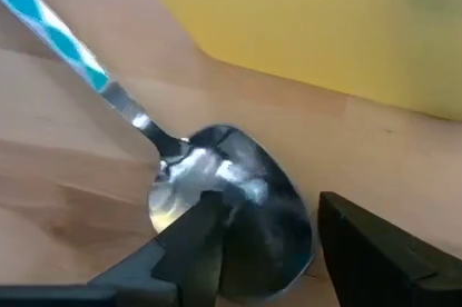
> By how much should the gripper move forward to bring its tips level with the handle located at 65,39? (in cm)
I'd say 5.2 cm.
> Does the ray from the fingers go within 5 cm of the handle located at 65,39?
no
> Is the yellow bin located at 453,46 on the left or right of the gripper as seen in the photo?
Should be right.
> Left or right of the gripper: the spoon?
Easy: left.
> The yellow bin — depth? (in cm)
Around 8.0 cm.
> Homework: given the wrist camera view, must the robot's hand move up or down to point directly at the yellow bin?
The answer is up.
